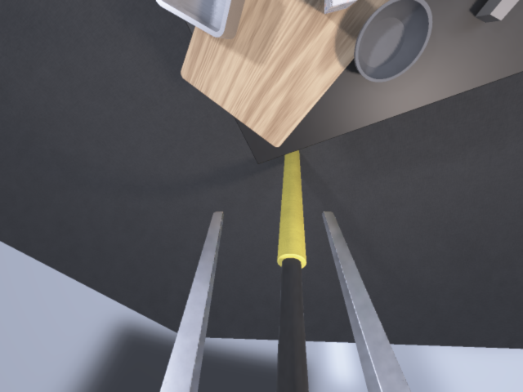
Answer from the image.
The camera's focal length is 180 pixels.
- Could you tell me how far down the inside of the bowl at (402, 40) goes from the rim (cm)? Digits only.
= 2.9
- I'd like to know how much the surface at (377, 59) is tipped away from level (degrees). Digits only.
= 0
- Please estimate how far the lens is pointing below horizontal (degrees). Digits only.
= 50
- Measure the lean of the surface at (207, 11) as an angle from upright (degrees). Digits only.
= 90
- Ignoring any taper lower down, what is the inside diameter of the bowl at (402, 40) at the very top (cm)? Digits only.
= 7.4
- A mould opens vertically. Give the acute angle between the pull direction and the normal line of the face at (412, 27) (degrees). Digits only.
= 56
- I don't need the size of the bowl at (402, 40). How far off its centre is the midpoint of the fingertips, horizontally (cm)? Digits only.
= 16.0
